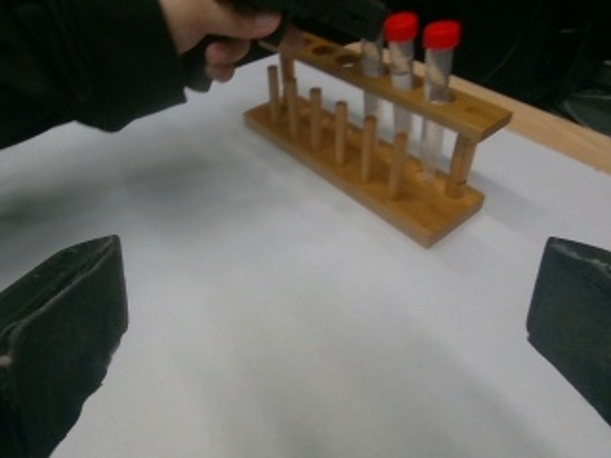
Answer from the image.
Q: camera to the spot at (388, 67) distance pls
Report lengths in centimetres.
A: Around 32.8 centimetres
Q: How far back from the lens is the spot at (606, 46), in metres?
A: Around 1.647 metres
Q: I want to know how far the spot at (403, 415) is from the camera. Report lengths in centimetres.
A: Around 22.3 centimetres
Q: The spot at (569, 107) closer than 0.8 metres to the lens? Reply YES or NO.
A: NO
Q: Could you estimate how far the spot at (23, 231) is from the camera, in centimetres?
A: Around 33.0 centimetres
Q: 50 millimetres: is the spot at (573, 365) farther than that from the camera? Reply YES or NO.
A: YES
